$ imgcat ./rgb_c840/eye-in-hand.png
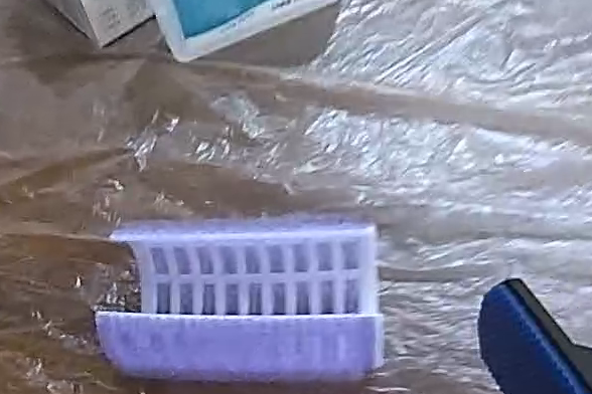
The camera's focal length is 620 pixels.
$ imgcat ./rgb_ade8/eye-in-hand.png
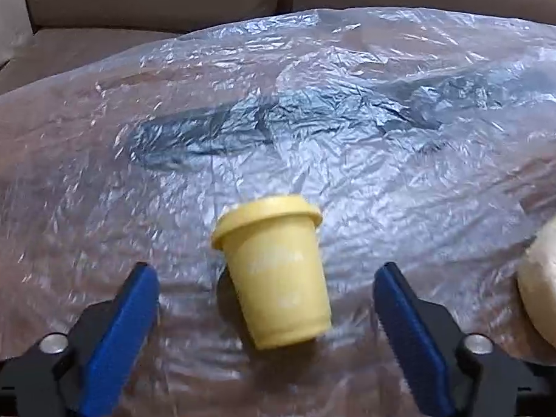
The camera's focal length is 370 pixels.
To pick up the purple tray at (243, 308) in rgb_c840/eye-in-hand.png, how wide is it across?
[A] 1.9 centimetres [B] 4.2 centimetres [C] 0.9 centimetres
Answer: [B] 4.2 centimetres
